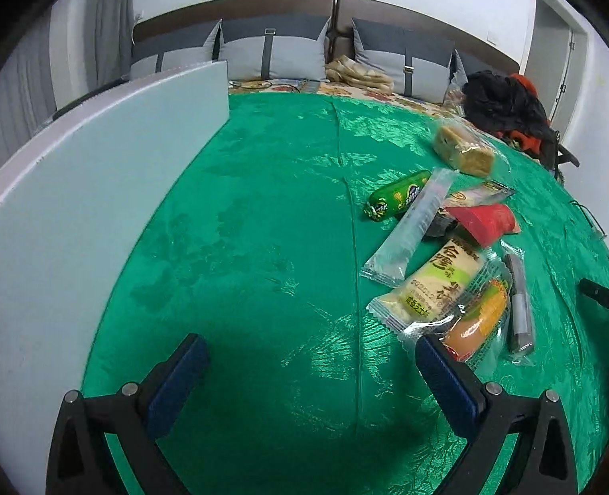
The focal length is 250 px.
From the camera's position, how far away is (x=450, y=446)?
0.075 meters

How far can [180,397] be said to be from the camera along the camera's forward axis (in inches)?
2.86

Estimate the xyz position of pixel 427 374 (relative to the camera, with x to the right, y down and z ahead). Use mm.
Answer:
(54, 55, 87)

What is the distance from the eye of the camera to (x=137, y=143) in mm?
138

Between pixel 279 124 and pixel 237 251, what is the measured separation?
240 millimetres

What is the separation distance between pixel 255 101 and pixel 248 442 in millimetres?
499

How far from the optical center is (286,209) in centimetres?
18.3

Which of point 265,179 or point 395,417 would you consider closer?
point 395,417

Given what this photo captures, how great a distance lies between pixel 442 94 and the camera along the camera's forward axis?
96.2cm

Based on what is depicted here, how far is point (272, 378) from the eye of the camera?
0.335 feet

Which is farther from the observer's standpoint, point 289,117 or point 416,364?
point 289,117

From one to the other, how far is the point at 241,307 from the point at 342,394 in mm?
68

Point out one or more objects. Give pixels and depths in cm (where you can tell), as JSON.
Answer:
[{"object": "white box wall", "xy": [87, 198]}, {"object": "red packet", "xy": [484, 222], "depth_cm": 14.2}, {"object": "grey stick", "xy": [520, 306]}, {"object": "green sausage", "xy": [399, 195], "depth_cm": 17.8}, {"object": "orange snack", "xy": [476, 322], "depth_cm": 10.5}, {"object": "green cloth", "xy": [267, 230], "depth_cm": 16.7}]

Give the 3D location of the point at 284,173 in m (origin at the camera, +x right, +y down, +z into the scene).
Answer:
(-0.019, -0.068, 0.219)

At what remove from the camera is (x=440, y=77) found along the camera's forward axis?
0.908 metres

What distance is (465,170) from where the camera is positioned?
0.264 meters

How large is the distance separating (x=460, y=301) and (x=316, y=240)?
0.325ft

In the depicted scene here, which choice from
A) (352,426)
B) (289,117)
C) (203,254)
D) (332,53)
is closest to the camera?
(352,426)
